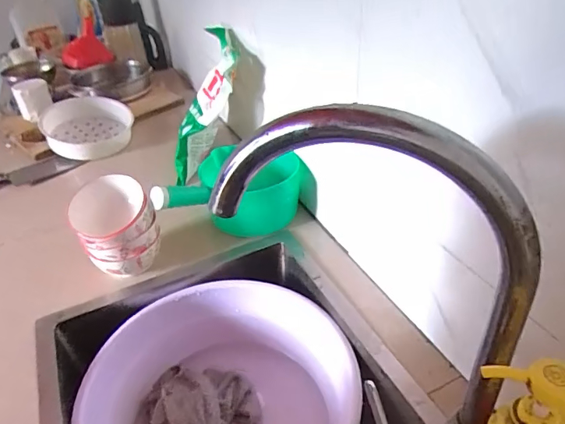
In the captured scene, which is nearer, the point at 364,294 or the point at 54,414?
the point at 54,414

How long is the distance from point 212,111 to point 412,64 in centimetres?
42.7

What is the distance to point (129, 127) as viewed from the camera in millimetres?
1108

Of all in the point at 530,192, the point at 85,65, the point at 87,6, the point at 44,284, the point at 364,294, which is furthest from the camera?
the point at 87,6

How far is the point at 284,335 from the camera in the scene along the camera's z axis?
0.724 m

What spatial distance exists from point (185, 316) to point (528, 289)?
0.554 m

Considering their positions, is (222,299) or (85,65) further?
(85,65)

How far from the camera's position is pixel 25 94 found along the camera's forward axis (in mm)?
1116

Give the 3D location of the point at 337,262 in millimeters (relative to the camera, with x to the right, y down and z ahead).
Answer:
(88, 80, 713)

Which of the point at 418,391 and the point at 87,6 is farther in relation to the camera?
the point at 87,6

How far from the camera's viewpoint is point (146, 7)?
1.588 m

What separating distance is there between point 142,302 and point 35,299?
0.170 meters

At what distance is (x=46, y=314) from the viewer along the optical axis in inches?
26.37

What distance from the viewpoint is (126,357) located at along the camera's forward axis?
0.693 m

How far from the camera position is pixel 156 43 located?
4.743 ft

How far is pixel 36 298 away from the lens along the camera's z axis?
2.302 feet

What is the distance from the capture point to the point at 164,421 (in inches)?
25.13

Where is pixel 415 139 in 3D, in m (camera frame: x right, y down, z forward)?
(0.078, -0.042, 0.262)

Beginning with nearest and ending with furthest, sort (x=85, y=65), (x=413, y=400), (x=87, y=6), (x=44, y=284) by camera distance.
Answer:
(x=413, y=400) → (x=44, y=284) → (x=85, y=65) → (x=87, y=6)

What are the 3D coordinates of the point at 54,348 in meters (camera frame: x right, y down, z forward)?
(-0.320, 0.191, 0.624)

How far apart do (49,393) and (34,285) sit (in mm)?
224

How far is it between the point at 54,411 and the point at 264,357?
1.081ft

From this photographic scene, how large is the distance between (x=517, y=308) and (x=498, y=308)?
0.040 feet
